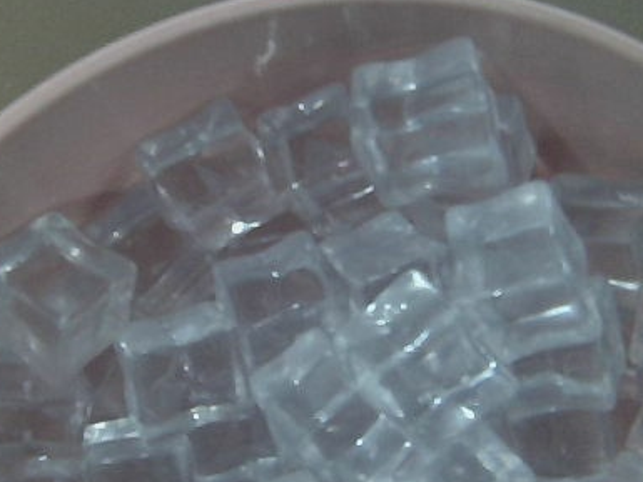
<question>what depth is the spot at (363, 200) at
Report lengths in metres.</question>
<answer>0.156 m</answer>
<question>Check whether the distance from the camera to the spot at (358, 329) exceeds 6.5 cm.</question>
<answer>Yep</answer>
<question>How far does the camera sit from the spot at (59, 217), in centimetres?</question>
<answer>14.7 cm</answer>
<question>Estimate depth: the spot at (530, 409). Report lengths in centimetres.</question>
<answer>15.6 cm</answer>
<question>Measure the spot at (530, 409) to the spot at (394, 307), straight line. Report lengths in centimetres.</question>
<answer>3.5 cm</answer>
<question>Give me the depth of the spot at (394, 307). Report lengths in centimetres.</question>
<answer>14.7 cm</answer>
